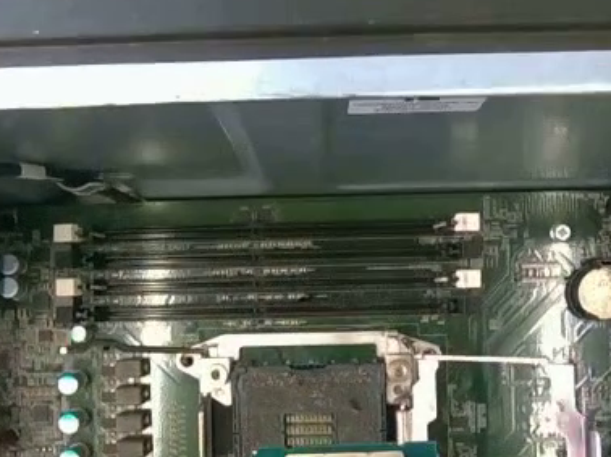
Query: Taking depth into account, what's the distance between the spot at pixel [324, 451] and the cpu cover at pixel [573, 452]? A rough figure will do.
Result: about 9 cm
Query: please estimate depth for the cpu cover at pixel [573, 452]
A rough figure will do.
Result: about 20 cm
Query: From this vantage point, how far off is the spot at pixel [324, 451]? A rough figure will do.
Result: about 16 cm
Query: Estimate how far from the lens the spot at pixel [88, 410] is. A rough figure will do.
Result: about 25 cm
